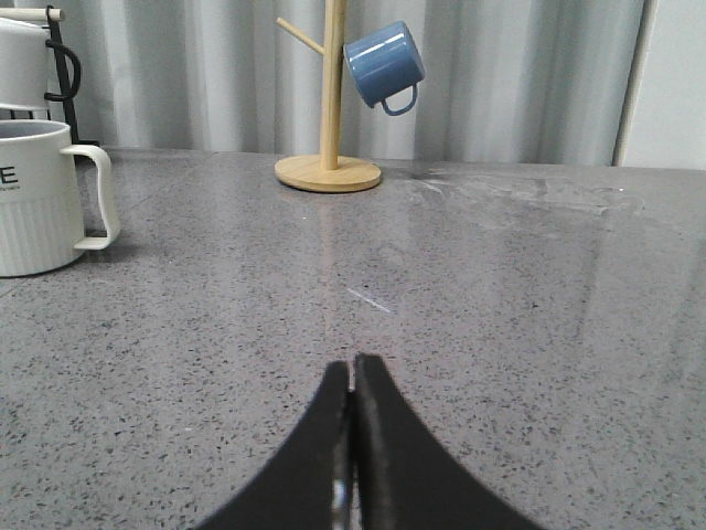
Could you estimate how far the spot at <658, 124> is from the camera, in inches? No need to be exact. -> roughly 29 in
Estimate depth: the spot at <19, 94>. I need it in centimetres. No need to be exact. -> roughly 58 cm
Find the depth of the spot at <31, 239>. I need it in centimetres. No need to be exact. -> roughly 37 cm
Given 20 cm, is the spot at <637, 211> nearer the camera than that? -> no
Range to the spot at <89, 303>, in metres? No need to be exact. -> roughly 0.35 m
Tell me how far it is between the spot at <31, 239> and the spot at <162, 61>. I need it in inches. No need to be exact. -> roughly 18 in
